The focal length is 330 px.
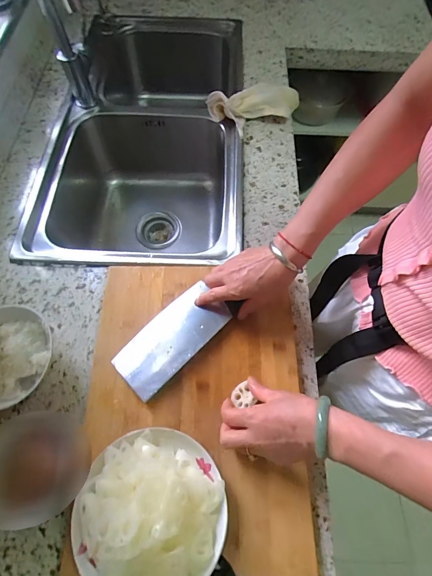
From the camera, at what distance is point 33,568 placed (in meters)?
0.409

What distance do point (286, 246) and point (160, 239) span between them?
1.736 feet

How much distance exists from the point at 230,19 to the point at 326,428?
100.3 cm

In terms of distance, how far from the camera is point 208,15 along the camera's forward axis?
34.06 inches

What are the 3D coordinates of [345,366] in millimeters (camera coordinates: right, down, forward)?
(177, 106, 450)

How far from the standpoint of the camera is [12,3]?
26.95 inches

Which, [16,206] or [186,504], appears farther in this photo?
[16,206]

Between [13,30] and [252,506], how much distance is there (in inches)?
36.71

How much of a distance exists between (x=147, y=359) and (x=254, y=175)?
16.12 inches

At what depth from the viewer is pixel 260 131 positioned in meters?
0.697

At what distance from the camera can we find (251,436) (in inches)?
15.03

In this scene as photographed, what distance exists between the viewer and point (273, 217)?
1.988ft

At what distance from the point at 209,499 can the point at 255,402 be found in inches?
4.83

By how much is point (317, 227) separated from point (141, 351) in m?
0.293

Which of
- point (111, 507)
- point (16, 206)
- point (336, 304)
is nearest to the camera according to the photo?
point (111, 507)

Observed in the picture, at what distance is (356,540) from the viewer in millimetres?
1092

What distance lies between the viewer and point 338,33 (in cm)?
84.3

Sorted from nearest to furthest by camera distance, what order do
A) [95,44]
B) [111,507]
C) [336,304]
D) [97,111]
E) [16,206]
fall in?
[111,507], [336,304], [16,206], [97,111], [95,44]

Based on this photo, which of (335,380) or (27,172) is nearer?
(335,380)

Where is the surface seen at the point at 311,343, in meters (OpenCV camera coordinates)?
(0.151, 0.085, 0.516)

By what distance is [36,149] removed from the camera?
2.181 ft

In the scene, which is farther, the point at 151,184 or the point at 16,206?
the point at 151,184

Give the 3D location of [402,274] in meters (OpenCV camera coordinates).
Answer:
(0.174, -0.013, 0.302)
